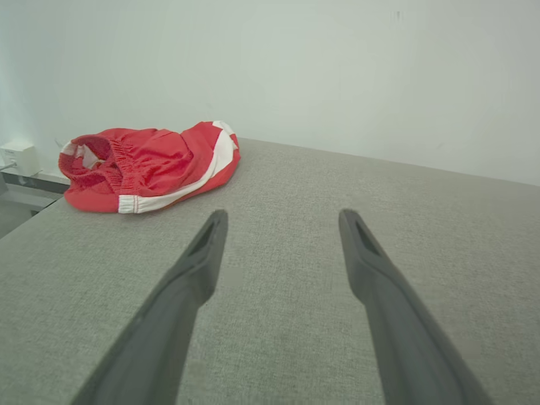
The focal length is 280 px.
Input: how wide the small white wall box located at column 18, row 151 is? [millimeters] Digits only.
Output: 100
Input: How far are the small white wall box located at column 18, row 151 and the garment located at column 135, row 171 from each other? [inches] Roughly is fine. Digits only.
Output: 32
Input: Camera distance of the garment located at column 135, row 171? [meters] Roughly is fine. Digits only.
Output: 0.31
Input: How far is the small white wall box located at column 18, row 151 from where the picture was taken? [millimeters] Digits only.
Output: 795
